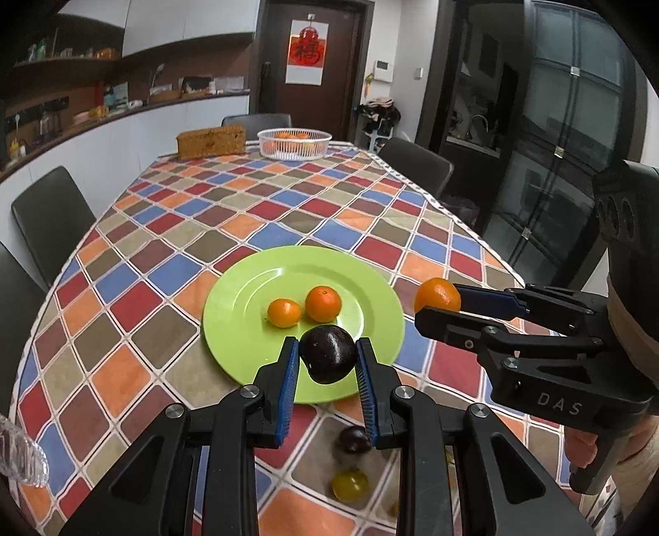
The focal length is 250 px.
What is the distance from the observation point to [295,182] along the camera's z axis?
592 millimetres

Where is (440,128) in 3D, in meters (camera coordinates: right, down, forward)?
(0.874, -1.166, 1.557)

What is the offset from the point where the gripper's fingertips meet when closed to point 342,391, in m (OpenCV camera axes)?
(0.013, 0.059, 0.070)

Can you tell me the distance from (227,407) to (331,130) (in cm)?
255.1

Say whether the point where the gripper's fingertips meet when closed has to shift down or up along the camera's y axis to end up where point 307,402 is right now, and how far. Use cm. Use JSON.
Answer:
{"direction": "down", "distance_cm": 6.4}

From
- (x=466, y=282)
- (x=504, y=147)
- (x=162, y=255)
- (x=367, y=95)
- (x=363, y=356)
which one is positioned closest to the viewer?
(x=363, y=356)

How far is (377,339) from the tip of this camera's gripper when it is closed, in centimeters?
13.5

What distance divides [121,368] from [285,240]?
296 mm

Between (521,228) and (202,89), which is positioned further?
(202,89)

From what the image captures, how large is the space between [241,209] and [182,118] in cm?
158.7

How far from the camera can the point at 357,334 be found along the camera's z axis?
0.868ft

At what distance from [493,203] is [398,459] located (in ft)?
4.979

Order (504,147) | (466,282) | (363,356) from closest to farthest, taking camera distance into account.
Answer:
(363,356)
(466,282)
(504,147)

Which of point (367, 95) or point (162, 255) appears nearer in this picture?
point (162, 255)

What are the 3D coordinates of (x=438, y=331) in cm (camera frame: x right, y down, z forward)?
(6.1, 2.8, 12.7)

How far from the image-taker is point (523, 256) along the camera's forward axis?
3.546 feet

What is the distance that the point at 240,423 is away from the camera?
6.4 cm

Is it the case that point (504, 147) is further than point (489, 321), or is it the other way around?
point (504, 147)

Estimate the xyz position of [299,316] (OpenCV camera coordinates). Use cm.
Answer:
(-2.8, 3.7, 25.8)

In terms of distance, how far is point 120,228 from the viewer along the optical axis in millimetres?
386

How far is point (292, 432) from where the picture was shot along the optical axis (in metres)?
0.185

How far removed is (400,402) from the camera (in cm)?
7.3

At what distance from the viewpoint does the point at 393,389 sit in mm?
80

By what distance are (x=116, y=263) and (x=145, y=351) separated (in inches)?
8.06

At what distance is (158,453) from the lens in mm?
50

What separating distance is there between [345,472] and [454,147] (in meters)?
2.296

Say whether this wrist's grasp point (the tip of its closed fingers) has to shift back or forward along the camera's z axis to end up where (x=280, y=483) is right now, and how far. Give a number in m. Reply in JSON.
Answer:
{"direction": "forward", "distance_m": 0.019}
